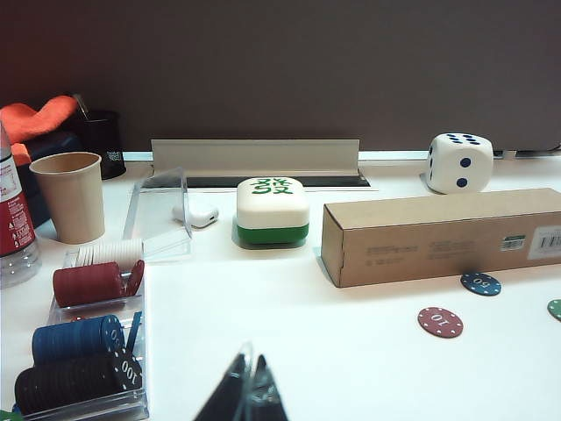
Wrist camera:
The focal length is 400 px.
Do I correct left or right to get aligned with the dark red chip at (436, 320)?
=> Right.
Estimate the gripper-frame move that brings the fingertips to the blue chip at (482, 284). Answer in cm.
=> Right 21 cm, then down 19 cm, then forward 26 cm.
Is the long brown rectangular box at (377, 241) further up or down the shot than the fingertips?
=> Up.
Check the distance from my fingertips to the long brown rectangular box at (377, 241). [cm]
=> 31 cm.
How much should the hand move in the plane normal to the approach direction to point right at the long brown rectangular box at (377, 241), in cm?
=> Right 9 cm, then down 14 cm.
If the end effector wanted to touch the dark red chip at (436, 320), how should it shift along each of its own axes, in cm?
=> Right 14 cm, then down 18 cm, then forward 20 cm.
